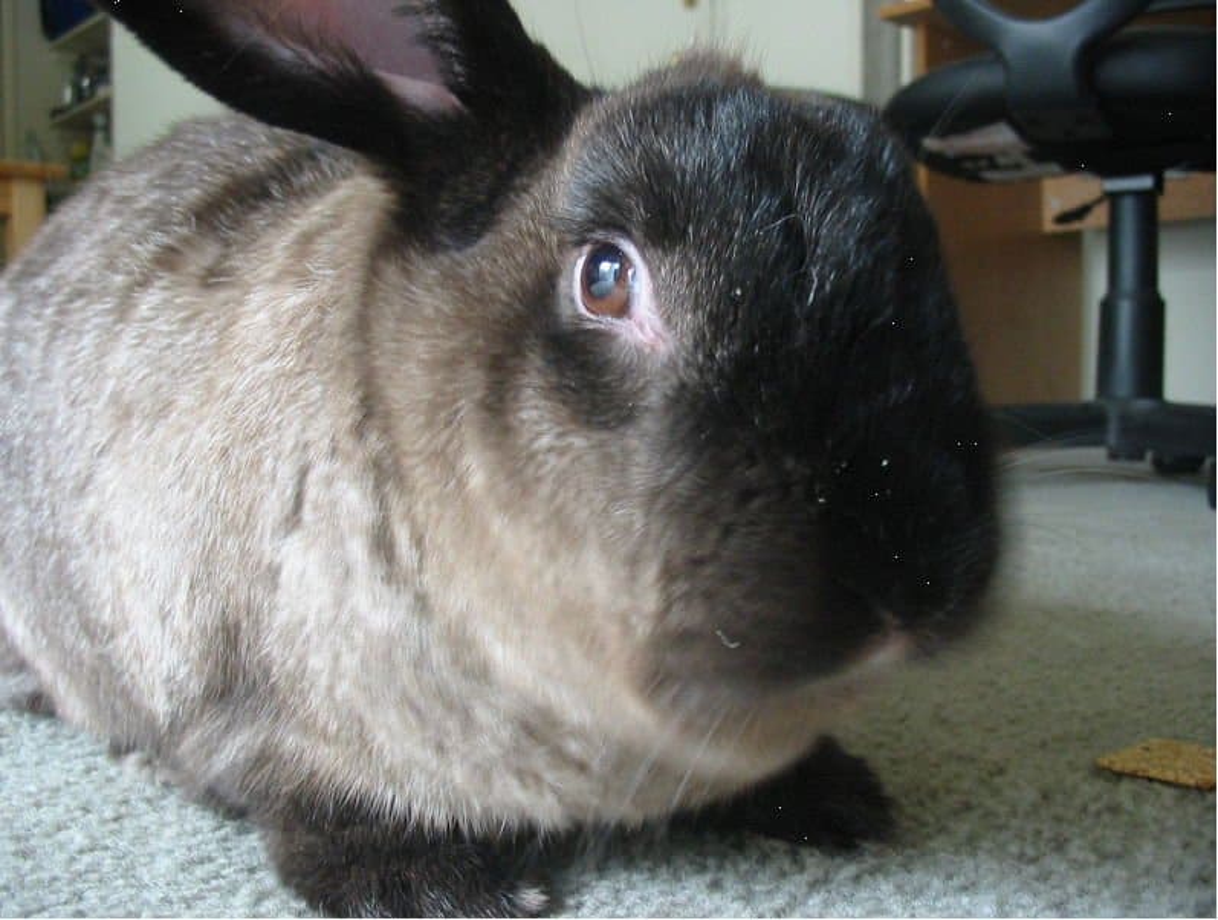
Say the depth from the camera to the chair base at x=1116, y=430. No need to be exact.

180 cm.

